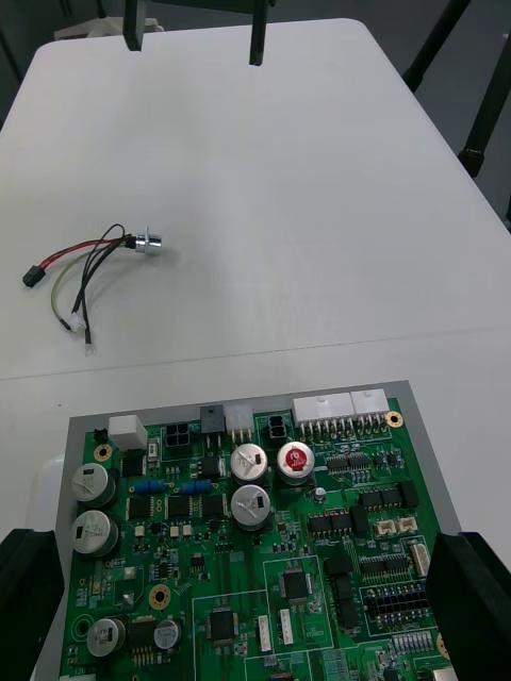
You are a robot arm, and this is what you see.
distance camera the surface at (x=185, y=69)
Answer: 82.6 centimetres
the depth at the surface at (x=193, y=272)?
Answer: 49.2 centimetres
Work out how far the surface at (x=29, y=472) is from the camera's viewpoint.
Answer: 35.5 centimetres
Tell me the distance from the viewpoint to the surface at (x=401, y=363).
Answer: 40.9 centimetres
